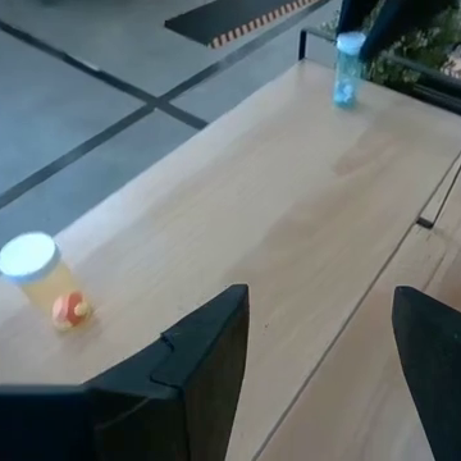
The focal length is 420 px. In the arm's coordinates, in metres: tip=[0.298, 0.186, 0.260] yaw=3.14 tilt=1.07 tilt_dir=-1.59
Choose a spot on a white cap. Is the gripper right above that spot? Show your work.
White cap: at (30, 254)
Going straight down, the gripper lands at: (305, 443)
Error right in the picture: about -0.138 m
Error up in the picture: about 0.070 m
Picture right, in the arm's axes = (cos(yaw), sin(yaw)) = (cos(3.14), sin(3.14)) = (-1.000, 0.002)
Picture up, in the arm's axes = (-sin(yaw), cos(yaw)) = (-0.002, -1.000)
Move = error right * picture right + error up * picture up = -0.138 * (-1.000, 0.002) + 0.070 * (-0.002, -1.000) = (0.138, -0.070) m
Goal = tip + move = (0.298, 0.186) + (0.138, -0.070) = (0.436, 0.116) m
Length of the move = sqrt(0.138^2 + (-0.070)^2) = 0.155 m
Lined up (within 0.02 m)? 0.155 >= 0.02, so no
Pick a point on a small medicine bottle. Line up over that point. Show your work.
Small medicine bottle: at (348, 59)
Going straight down, the gripper lands at: (305, 443)
Error right in the picture: about 0.041 m
Error up in the picture: about 0.289 m
Picture right, in the arm's axes = (cos(yaw), sin(yaw)) = (cos(3.14), sin(3.14)) = (-1.000, 0.002)
Picture up, in the arm's axes = (-sin(yaw), cos(yaw)) = (-0.002, -1.000)
Move = error right * picture right + error up * picture up = 0.041 * (-1.000, 0.002) + 0.289 * (-0.002, -1.000) = (-0.042, -0.289) m
Goal = tip + move = (0.298, 0.186) + (-0.042, -0.289) = (0.256, -0.103) m
Length of the move = sqrt((-0.042)^2 + (-0.289)^2) = 0.292 m
Already lined up (within 0.02 m)? 0.292 >= 0.02, so no
